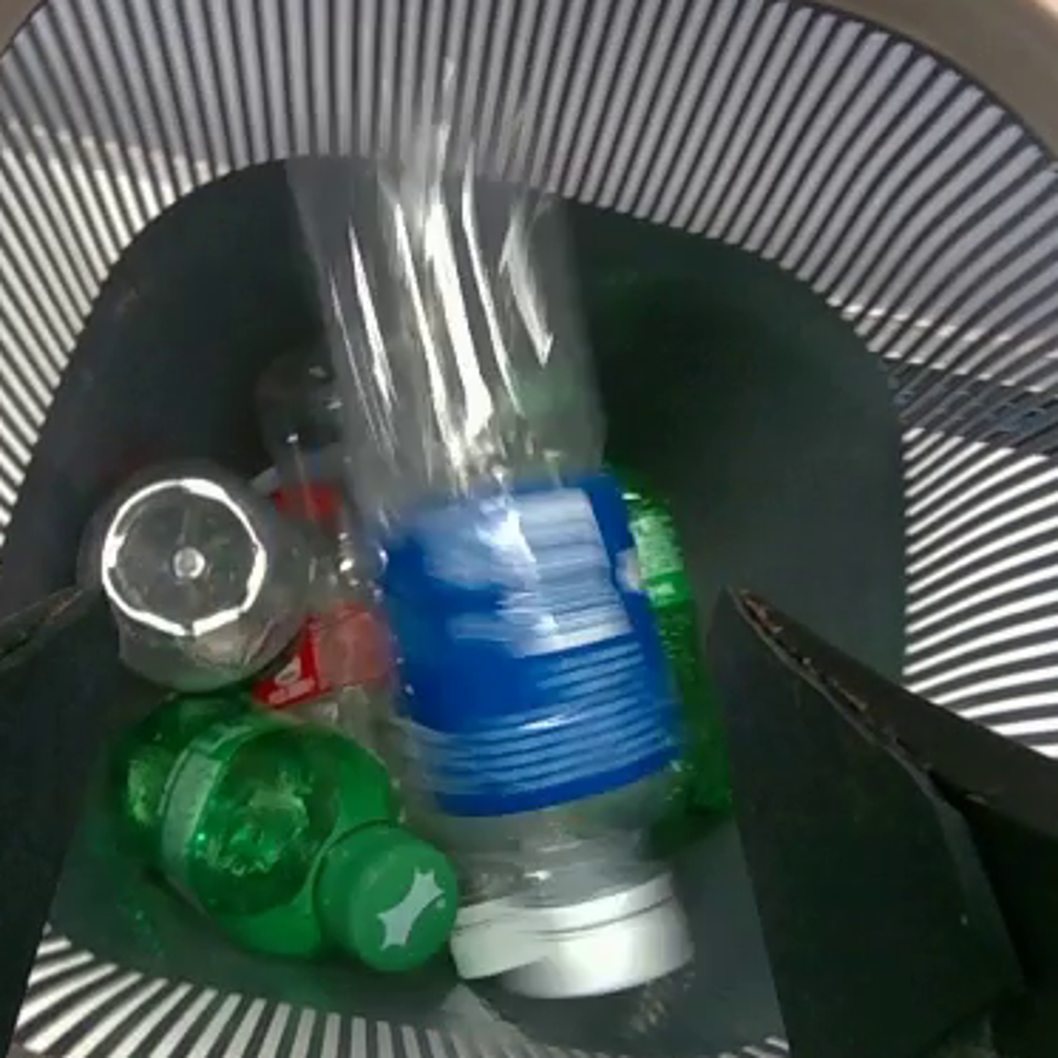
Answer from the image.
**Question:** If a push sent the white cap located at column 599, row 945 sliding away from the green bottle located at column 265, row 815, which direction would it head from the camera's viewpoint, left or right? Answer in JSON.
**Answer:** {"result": "right"}

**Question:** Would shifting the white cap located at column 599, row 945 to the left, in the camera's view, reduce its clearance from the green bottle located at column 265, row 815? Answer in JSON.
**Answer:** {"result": "yes"}

